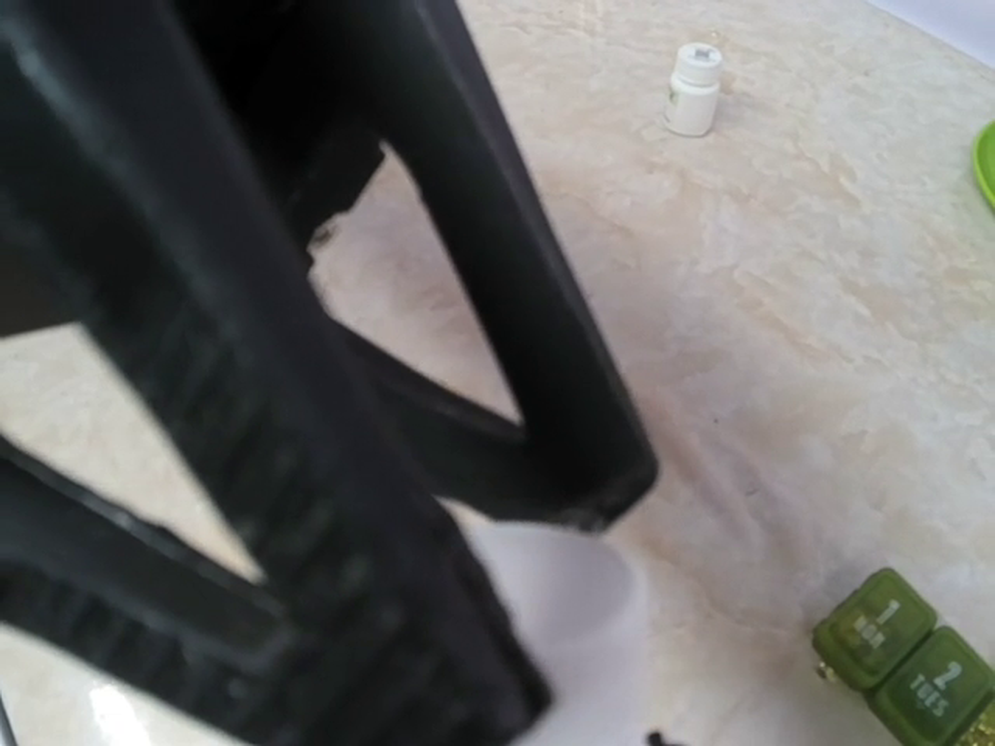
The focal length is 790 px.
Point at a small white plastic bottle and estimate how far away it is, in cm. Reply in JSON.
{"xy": [692, 97], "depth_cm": 43.5}
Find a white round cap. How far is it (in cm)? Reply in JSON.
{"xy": [700, 61], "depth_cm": 42.4}
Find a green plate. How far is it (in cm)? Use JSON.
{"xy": [986, 163], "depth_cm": 41.5}
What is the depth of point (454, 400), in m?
0.10
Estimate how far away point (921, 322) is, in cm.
36.4
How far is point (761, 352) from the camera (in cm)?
35.8
